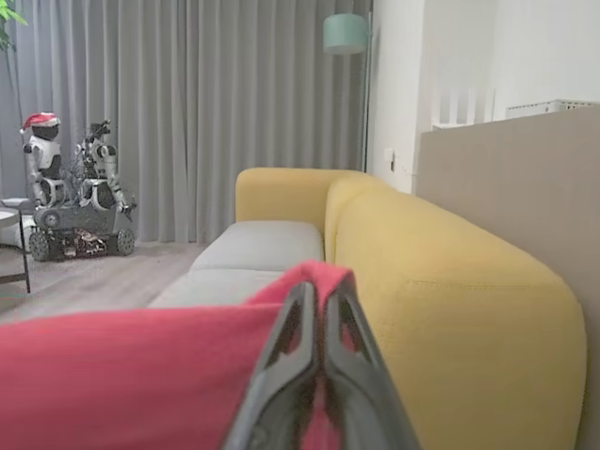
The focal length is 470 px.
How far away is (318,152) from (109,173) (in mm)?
1588

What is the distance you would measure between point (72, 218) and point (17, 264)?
45.8 cm

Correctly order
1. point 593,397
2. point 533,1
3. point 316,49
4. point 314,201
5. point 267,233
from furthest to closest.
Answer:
1. point 316,49
2. point 314,201
3. point 267,233
4. point 533,1
5. point 593,397

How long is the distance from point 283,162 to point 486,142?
2.79 metres

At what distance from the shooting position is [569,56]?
1225mm

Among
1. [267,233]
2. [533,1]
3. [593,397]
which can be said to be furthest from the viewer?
[267,233]

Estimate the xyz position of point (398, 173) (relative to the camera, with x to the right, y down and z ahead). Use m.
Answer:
(0.471, -0.241, 2.212)

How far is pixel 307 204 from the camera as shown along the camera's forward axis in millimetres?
2943

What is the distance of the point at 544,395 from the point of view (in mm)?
581

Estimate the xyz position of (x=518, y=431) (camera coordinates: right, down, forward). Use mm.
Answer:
(292, 276, 589)

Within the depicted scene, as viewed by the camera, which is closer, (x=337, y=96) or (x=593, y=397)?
(x=593, y=397)

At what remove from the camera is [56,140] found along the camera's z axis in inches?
142.71

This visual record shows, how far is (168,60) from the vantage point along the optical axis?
147.61 inches

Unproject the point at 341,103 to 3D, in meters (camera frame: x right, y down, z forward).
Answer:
(0.331, -0.959, 3.740)

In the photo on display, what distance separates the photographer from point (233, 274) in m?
1.65

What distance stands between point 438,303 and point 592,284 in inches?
9.50

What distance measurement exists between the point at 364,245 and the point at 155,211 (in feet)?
10.61

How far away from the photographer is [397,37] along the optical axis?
7.805ft

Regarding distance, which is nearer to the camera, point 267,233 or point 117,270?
point 267,233

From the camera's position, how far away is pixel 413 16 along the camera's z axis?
6.681 ft

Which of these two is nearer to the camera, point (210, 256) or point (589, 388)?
point (589, 388)

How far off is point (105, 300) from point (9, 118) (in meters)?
2.31

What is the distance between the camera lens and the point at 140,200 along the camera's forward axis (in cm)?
388.6
